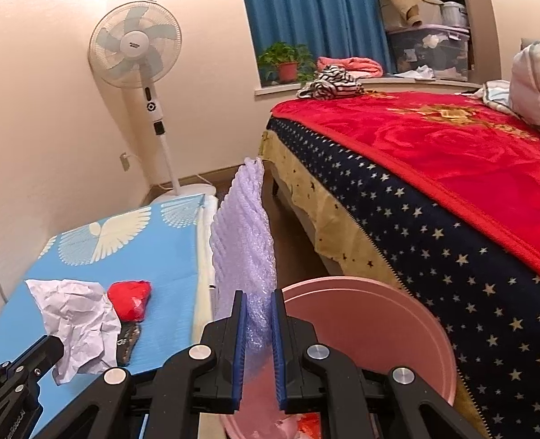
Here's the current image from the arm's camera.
(1) Need depth of the pink bin at (375,334) from the camera.
Solution: It's 33.5 centimeters away.
(2) Depth reading at the wooden floor at (290,234)?
Solution: 113.1 centimeters, roughly.
(3) As seen in the photo, which lies farther from the camera: the spot at (181,53) or the spot at (305,366)?
Solution: The spot at (181,53) is further.
(4) Is the gap between the camera and the bed at (461,207) smaller than 50 centimeters?
Solution: Yes
(5) Give me the range from the camera to the spot at (478,171).
Solution: It's 25.7 centimeters away.
(6) Length of the straight line joining the bed at (461,207) and the wooden floor at (290,234)?
Solution: Just about 92.0 centimeters.
(7) The spot at (439,30) is it farther from camera than the spot at (109,181)?
Solution: Yes
